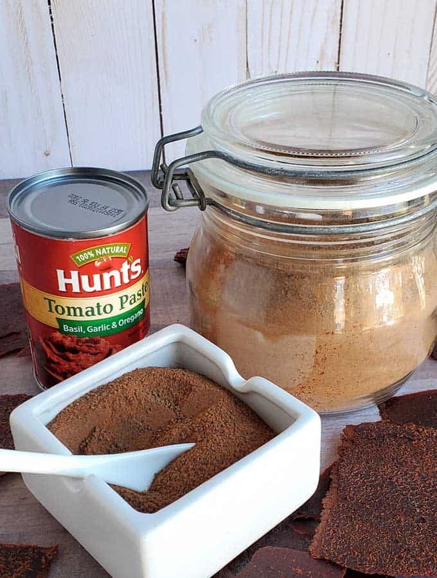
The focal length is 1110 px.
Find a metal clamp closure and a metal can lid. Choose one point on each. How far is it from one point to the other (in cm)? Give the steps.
Metal clamp closure: pixel (177, 174), depth ~ 44.3 cm
Metal can lid: pixel (77, 203), depth ~ 44.3 cm
Offset across the image ~ 4.2 cm
Depth offset = 44.3 - 44.3 = 0.0 cm
Total distance = sqrt(offset across the image**2 + depth offset**2) = sqrt(4.2**2 + 0.0**2) = 4.2 cm
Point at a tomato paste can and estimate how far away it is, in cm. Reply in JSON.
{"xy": [81, 266], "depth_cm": 42.5}
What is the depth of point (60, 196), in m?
0.45
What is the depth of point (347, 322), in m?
0.42
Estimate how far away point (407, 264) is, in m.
0.43
